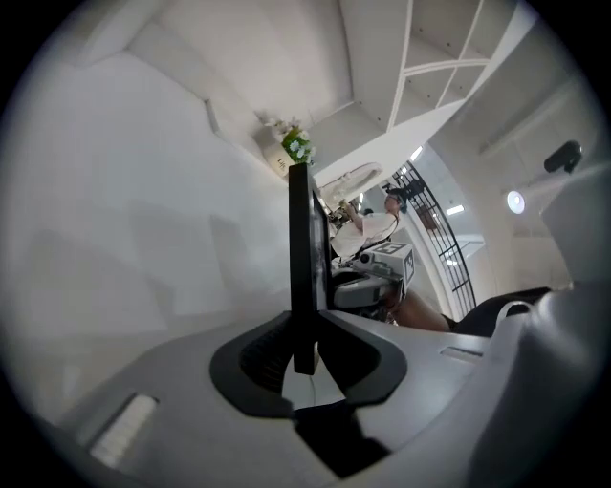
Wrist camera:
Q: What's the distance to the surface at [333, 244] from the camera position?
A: About 142.7 cm.
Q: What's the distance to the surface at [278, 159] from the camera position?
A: It's about 48.2 cm away.
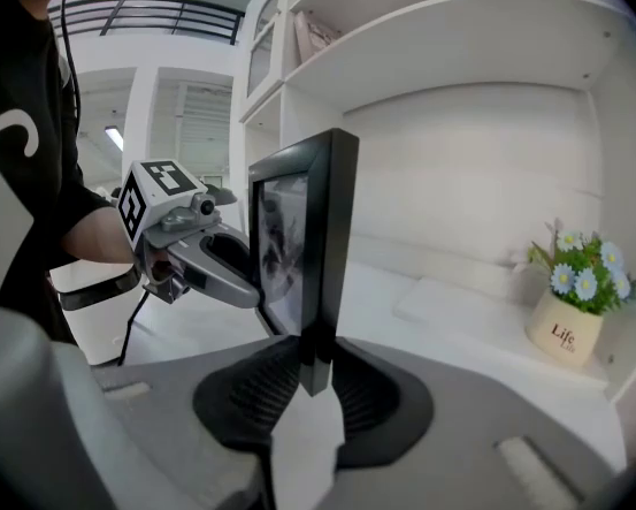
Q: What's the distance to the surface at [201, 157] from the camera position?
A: About 358.0 cm.
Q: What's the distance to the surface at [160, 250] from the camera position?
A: It's about 13.4 cm away.
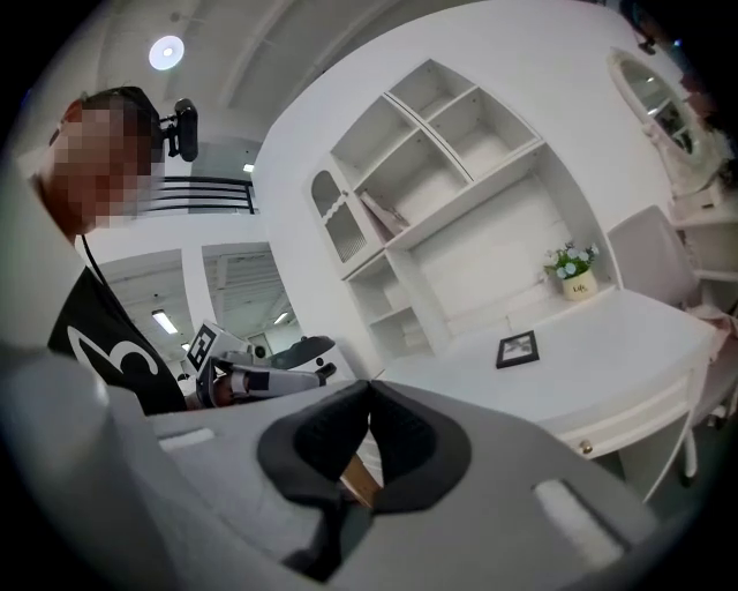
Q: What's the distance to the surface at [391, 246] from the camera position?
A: About 73.2 cm.
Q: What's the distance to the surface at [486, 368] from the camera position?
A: It's about 43.0 cm away.
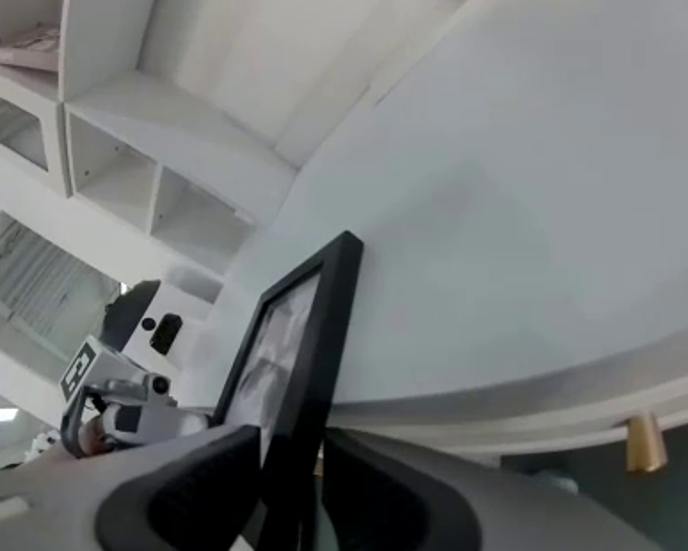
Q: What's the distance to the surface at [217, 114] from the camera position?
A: About 56.5 cm.
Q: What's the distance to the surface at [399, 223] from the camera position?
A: It's about 16.2 cm away.
